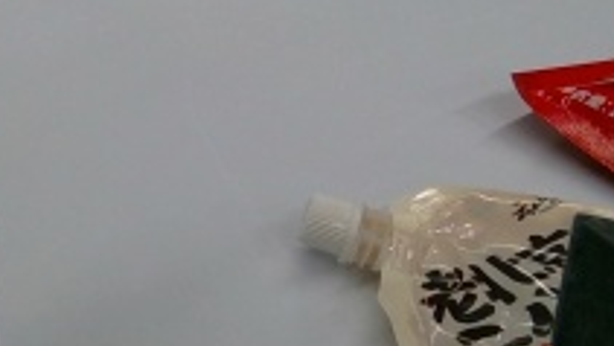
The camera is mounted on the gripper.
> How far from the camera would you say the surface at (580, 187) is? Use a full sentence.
The z-distance from the camera to the surface at (580, 187) is 244 millimeters.
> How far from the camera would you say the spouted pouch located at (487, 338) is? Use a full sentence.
The z-distance from the camera to the spouted pouch located at (487, 338) is 185 millimeters.
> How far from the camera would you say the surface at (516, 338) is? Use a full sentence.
The z-distance from the camera to the surface at (516, 338) is 184 millimeters.
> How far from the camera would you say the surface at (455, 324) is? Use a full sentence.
The z-distance from the camera to the surface at (455, 324) is 189 millimeters.
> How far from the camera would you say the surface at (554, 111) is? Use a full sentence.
The z-distance from the camera to the surface at (554, 111) is 251 millimeters.
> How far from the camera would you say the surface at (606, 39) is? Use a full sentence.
The z-distance from the camera to the surface at (606, 39) is 321 millimeters.
